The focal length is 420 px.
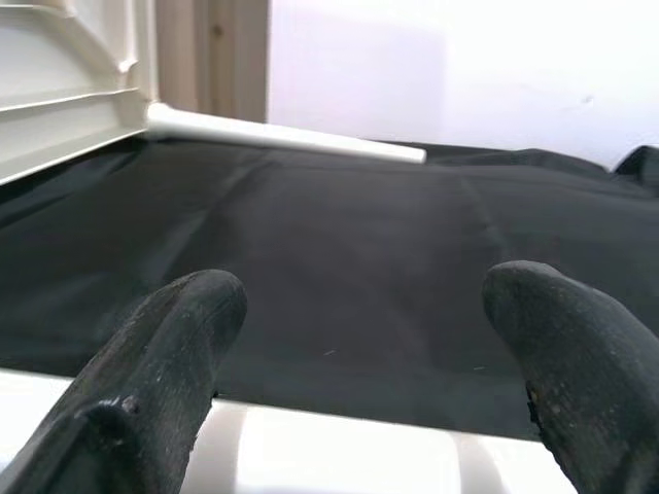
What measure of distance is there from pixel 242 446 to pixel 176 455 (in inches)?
2.55

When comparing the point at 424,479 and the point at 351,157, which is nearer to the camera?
the point at 424,479

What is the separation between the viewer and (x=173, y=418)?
6.6 centimetres

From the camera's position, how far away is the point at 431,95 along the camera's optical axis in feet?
2.253

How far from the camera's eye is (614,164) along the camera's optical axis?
0.702m

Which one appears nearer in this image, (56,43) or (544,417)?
(544,417)

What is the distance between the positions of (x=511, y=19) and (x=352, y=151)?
1.112 ft

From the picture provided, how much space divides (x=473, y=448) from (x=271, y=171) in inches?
15.60

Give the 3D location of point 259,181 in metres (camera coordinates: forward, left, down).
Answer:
(0.439, 0.073, -0.063)

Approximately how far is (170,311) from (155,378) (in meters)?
0.013

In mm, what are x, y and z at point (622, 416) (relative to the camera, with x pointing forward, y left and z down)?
(60, -43, 25)

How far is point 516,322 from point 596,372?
0.025 m

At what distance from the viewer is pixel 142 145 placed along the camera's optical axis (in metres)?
0.520

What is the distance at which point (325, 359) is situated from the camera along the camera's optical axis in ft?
0.568

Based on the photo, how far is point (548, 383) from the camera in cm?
7.7

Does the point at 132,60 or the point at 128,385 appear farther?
the point at 132,60

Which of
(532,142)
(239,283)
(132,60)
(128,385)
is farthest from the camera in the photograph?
(532,142)

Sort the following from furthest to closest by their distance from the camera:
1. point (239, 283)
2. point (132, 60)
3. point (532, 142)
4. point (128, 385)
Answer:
1. point (532, 142)
2. point (132, 60)
3. point (239, 283)
4. point (128, 385)

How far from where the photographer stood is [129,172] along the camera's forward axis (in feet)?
1.387

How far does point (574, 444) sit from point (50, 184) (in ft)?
1.352

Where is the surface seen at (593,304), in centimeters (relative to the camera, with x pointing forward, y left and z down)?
(7.1, -4.5, 1.1)

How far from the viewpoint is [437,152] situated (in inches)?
25.44

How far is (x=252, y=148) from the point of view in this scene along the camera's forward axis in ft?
1.876
